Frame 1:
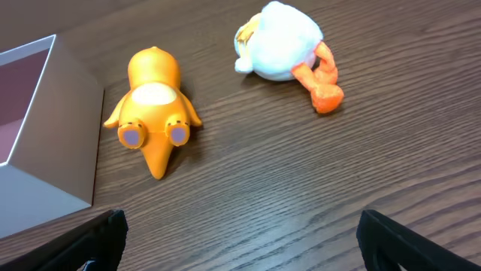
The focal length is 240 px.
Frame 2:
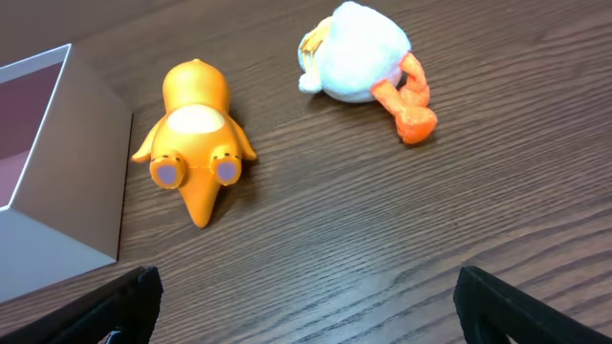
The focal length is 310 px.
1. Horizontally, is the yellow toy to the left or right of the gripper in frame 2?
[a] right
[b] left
[b]
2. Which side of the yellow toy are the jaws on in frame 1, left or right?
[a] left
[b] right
[b]
